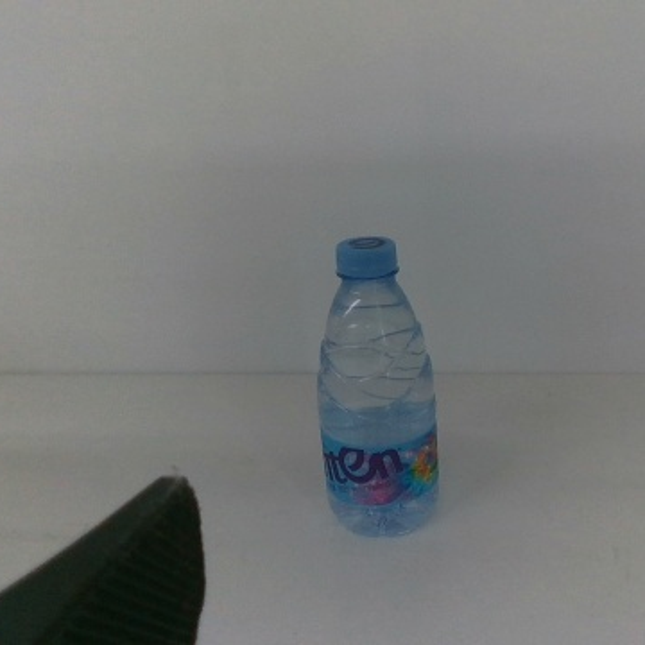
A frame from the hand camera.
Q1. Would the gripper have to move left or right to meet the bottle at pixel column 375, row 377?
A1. That's left.

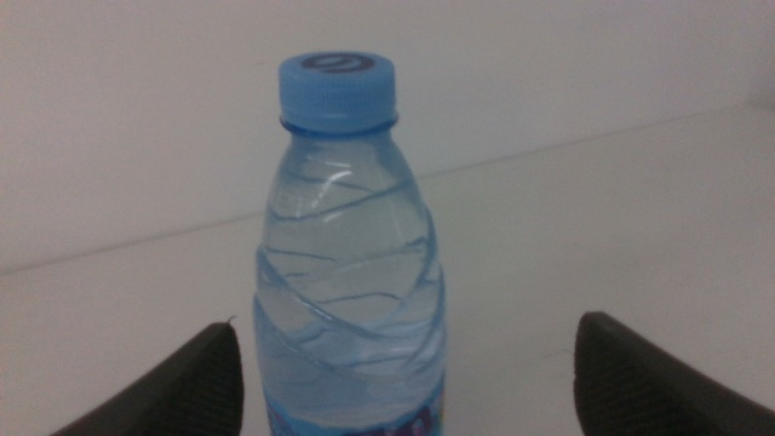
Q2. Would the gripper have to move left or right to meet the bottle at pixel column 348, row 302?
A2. That's left.

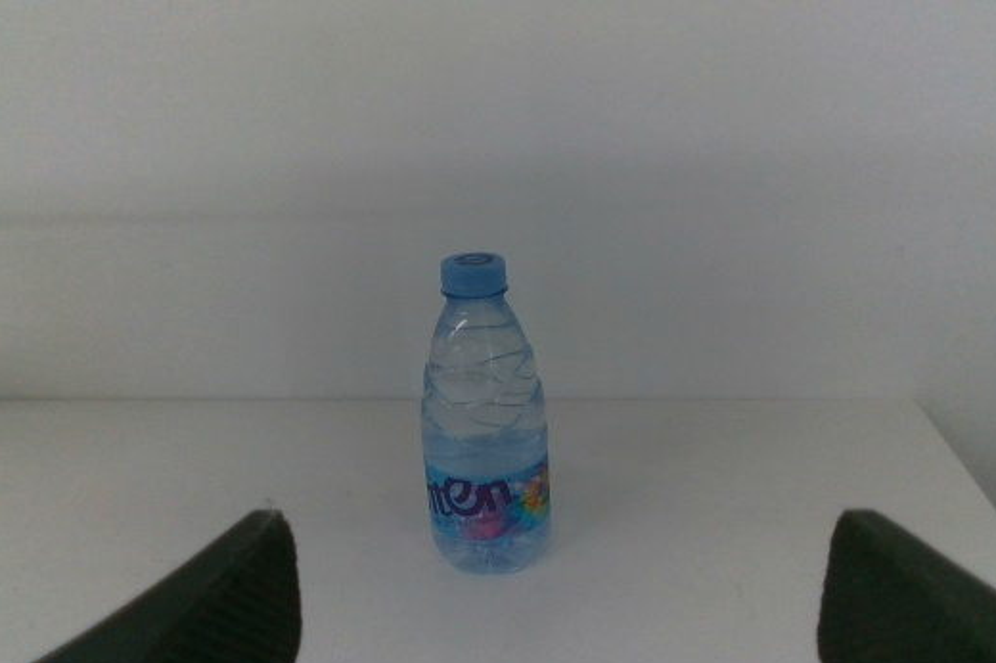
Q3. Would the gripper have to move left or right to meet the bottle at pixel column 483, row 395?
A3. That's left.

